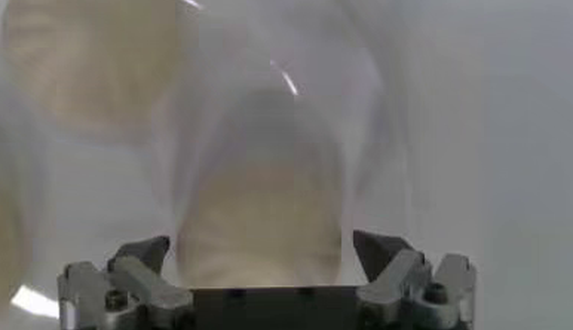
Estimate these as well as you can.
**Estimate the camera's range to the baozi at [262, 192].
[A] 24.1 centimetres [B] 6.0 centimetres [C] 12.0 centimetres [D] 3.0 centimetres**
A

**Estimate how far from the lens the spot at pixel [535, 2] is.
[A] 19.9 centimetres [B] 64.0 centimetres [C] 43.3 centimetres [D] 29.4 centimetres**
D

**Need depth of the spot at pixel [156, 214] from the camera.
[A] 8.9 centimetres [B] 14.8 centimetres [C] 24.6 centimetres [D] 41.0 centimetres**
C

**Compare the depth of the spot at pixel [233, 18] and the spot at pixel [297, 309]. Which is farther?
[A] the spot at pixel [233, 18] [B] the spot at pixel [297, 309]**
A

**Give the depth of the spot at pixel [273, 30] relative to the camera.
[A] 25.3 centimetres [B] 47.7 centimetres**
A

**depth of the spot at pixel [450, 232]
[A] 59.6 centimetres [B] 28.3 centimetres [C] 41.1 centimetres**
B

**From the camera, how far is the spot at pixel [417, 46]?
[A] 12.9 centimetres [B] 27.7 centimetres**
B

